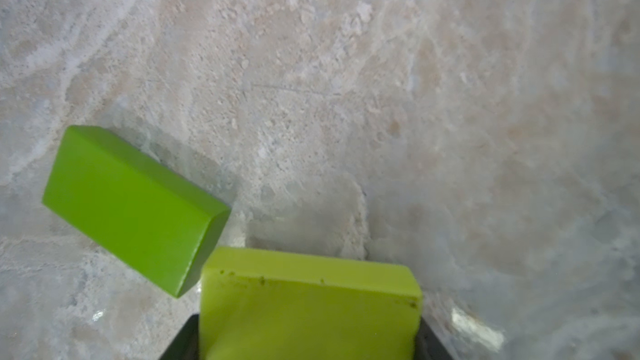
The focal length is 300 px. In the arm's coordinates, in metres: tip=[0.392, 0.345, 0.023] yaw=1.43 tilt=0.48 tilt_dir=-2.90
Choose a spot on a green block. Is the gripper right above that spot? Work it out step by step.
Green block: at (132, 208)
Spot straight below the gripper: (309, 329)
Offset right in the image ≈ -0.058 m
Offset up in the image ≈ 0.033 m
Image right, in the arm's axes = (cos(yaw), sin(yaw)) = (cos(1.43), sin(1.43)) = (0.140, 0.990)
Image up, in the arm's axes = (-sin(yaw), cos(yaw)) = (-0.990, 0.140)
Move = offset right × image right + offset up × image up = -0.058 × (0.140, 0.990) + 0.033 × (-0.990, 0.140) = (-0.041, -0.053) m
Target = tip + move = (0.392, 0.345) + (-0.041, -0.053) = (0.351, 0.292) m
Length of the move = √((-0.041)² + (-0.053)²) = 0.067 m
Lined up (within 0.02 m)? 0.067 ≥ 0.02, so no
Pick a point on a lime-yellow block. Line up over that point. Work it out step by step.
Lime-yellow block: at (309, 322)
Spot straight below the gripper: (309, 329)
Offset right in the image ≈ 0.004 m
Offset up in the image ≈ 0.013 m
Image right, in the arm's axes = (cos(yaw), sin(yaw)) = (cos(1.43), sin(1.43)) = (0.140, 0.990)
Image up, in the arm's axes = (-sin(yaw), cos(yaw)) = (-0.990, 0.140)
Move = offset right × image right + offset up × image up = 0.004 × (0.140, 0.990) + 0.013 × (-0.990, 0.140) = (-0.012, 0.006) m
Target = tip + move = (0.392, 0.345) + (-0.012, 0.006) = (0.380, 0.351) m
Length of the move = √((-0.012)² + 0.006²) = 0.013 m
Lined up before moving (within 0.02 m)? 0.013 < 0.02, so yes
